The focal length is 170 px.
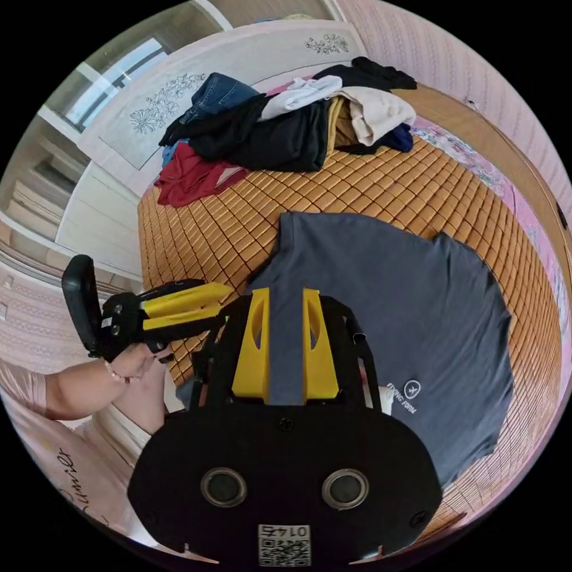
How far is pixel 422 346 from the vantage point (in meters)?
0.161

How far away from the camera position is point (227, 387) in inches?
2.25

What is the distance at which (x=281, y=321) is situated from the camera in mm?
217

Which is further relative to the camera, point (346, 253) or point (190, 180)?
point (190, 180)

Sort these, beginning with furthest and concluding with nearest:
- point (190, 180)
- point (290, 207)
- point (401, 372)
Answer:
1. point (190, 180)
2. point (290, 207)
3. point (401, 372)

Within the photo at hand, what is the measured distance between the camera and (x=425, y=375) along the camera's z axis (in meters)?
0.150

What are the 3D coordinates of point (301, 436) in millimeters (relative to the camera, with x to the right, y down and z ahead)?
(5, 45, 39)

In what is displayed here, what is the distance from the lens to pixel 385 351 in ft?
0.573

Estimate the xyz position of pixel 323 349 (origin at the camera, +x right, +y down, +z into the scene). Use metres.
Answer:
(0.017, 0.029, 0.073)

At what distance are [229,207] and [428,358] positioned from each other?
1.353 feet

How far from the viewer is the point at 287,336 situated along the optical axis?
0.689 feet

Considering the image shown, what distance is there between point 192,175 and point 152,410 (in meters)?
0.613

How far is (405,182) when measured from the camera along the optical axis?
219mm

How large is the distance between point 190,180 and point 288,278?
414 millimetres

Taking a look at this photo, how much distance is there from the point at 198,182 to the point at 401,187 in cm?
46.2

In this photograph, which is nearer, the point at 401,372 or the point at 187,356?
the point at 401,372

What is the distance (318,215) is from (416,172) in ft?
0.733

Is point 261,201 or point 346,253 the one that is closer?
point 346,253

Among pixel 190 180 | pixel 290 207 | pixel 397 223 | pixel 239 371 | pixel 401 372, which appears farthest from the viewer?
pixel 190 180

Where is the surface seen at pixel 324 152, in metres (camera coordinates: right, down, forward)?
(0.069, -0.239, 0.244)

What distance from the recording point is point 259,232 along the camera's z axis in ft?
0.881

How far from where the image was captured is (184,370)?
245mm

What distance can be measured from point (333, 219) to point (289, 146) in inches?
6.08
